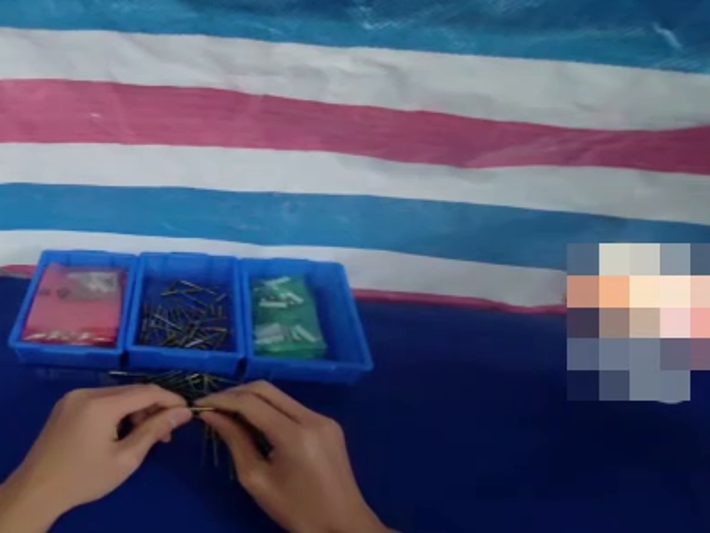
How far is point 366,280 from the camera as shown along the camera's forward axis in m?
0.615

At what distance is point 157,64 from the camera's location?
1.276 ft

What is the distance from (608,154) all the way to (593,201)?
0.057 m

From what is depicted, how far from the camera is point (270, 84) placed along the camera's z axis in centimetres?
41.6

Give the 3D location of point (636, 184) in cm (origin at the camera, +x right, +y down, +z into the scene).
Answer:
(20.4, -8.9, 57.6)

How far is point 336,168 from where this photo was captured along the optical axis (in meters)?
0.519

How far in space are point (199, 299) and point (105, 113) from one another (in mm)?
252

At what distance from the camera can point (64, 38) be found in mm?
350

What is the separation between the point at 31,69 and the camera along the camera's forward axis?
14.34 inches

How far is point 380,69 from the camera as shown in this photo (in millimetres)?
414

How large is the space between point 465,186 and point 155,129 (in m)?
0.273

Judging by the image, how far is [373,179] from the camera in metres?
0.537

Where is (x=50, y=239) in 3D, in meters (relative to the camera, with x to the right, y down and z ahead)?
(-0.283, -0.030, 0.493)

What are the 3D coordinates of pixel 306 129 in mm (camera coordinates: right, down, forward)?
(-36, -145, 468)

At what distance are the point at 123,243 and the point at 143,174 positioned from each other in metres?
0.096

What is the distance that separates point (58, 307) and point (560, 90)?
422 millimetres

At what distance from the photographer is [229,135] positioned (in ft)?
1.531
